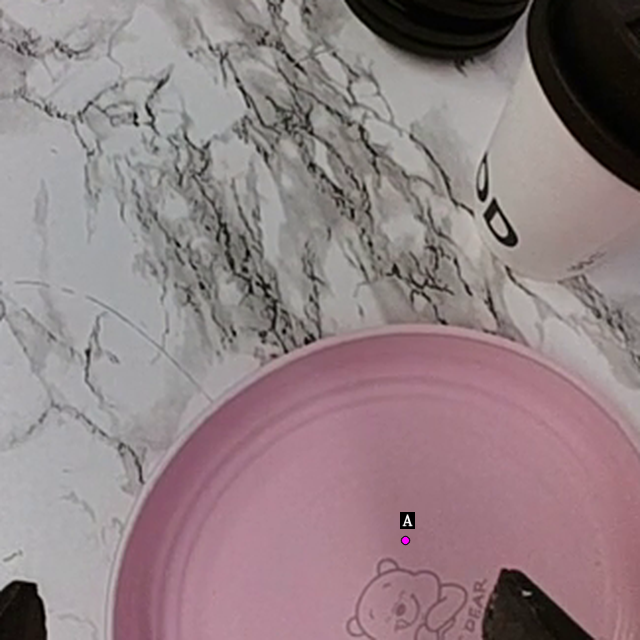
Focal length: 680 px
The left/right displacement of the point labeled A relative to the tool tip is 50 mm to the right.
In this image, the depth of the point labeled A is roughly 221 mm.
